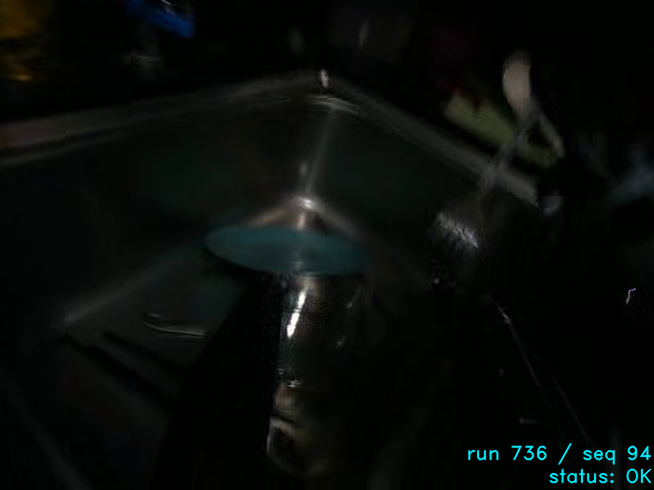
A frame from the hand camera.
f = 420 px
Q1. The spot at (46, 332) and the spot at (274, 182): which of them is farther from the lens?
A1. spot at (274, 182)

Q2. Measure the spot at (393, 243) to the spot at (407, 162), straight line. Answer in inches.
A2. 4.6

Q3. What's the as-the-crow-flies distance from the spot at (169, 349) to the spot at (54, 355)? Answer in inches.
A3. 4.0

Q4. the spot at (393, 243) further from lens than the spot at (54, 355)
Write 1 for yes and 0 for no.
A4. 1

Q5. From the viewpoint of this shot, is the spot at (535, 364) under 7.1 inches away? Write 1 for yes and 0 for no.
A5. 1

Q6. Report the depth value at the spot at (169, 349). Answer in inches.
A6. 17.1

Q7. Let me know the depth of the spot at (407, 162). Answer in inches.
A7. 20.9

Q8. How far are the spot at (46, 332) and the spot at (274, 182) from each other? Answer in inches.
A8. 12.5

